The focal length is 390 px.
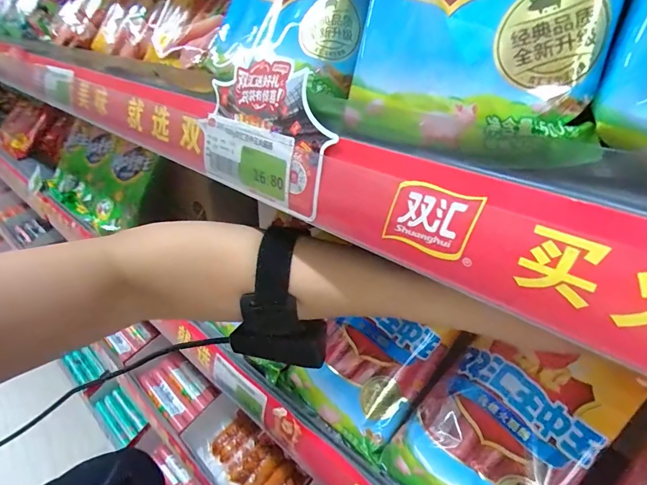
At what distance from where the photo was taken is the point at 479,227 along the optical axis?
0.150m

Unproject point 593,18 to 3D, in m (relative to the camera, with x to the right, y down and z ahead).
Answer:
(0.088, -0.073, 0.128)

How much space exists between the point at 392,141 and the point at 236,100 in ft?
0.337

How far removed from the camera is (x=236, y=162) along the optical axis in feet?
0.777

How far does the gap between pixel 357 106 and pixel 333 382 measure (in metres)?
0.231

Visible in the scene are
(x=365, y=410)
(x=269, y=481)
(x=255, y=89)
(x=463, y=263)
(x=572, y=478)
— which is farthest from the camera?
(x=269, y=481)

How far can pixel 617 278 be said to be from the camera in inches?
4.89

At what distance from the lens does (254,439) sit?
23.52 inches

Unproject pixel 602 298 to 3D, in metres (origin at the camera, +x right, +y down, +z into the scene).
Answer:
(0.090, 0.018, 0.127)

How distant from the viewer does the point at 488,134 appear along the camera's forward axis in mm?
147

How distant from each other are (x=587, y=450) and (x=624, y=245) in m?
0.187

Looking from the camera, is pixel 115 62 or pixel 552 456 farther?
pixel 115 62

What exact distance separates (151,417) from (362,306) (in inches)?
23.52

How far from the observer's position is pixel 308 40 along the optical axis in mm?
206

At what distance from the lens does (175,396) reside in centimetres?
67.7

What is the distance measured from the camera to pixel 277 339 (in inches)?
11.48

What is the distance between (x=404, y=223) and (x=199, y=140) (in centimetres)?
15.7

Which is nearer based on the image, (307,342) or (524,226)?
(524,226)

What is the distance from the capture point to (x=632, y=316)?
0.402ft

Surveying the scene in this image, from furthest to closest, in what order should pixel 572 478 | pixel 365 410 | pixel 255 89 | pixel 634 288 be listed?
pixel 365 410 → pixel 572 478 → pixel 255 89 → pixel 634 288

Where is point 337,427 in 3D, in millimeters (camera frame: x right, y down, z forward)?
(11, 145, 310)

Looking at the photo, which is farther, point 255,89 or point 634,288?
point 255,89

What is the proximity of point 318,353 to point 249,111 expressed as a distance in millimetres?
177
